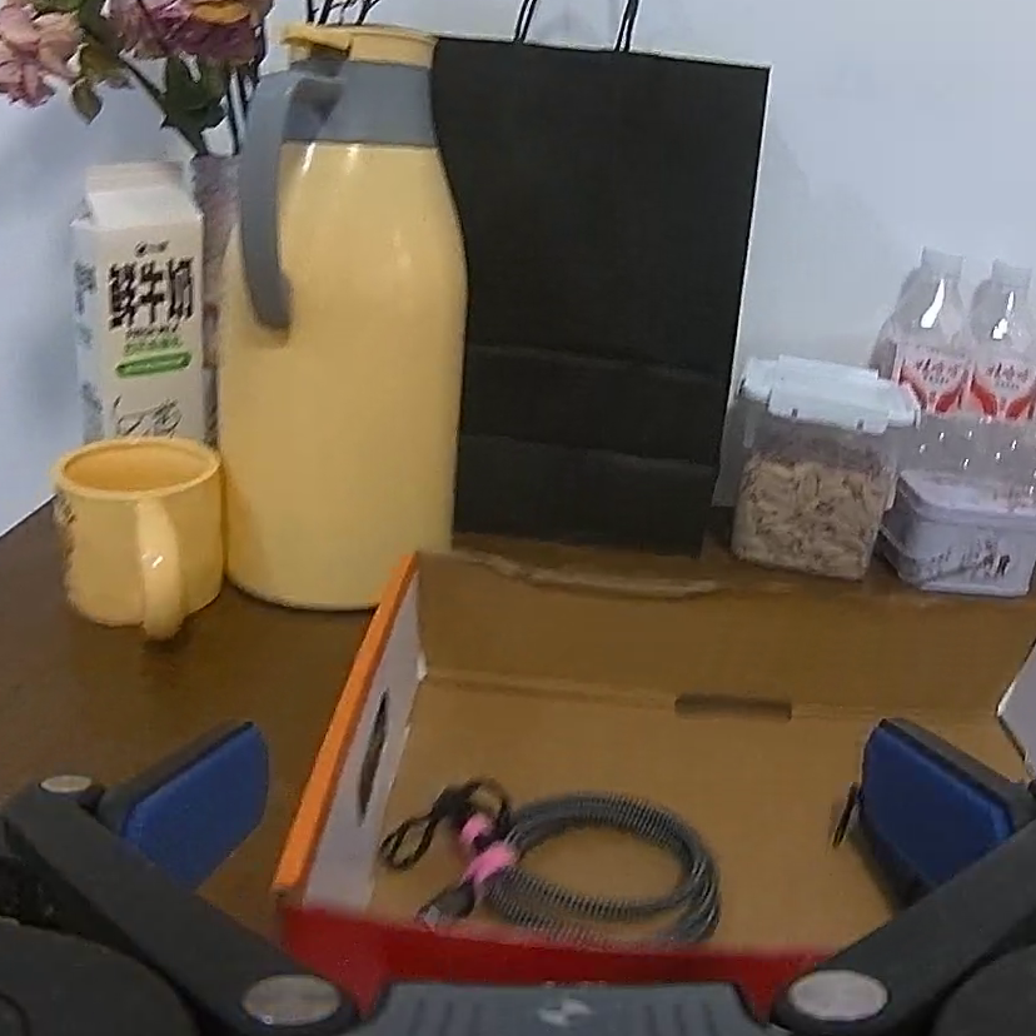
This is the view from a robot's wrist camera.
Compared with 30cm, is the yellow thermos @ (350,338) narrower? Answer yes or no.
Yes.
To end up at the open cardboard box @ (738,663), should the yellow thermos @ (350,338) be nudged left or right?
Right.
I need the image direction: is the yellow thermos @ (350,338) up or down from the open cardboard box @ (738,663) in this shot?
Up.
